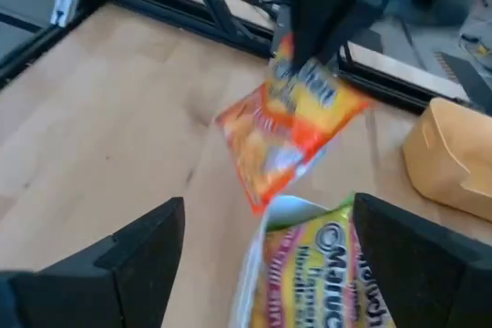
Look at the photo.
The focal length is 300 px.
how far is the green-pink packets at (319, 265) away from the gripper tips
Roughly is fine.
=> 4 inches
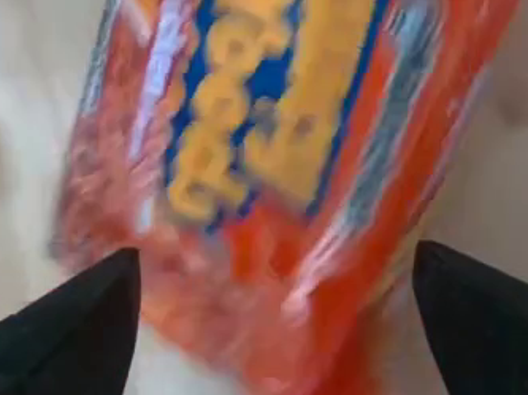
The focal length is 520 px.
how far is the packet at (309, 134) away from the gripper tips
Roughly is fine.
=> 1 inch
